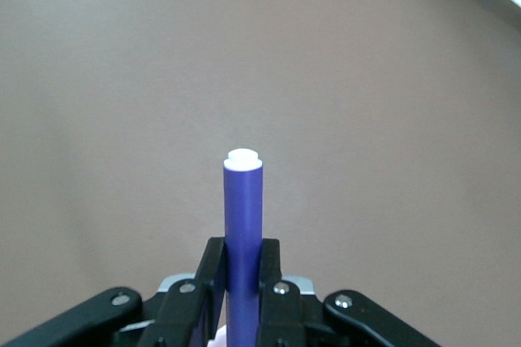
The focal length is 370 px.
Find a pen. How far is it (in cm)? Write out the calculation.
Pixel: (243, 233)
Edge pixels: (227, 247), (261, 247)
Size in the image = 261 - 227 = 34 px
True size ≈ 1.4 cm
Depth = focal length · true size / size in the image = 370 · 1.4 / 34 = 15.2 cm
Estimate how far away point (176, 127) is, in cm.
36.3
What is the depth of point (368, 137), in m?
0.39
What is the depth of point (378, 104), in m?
0.41
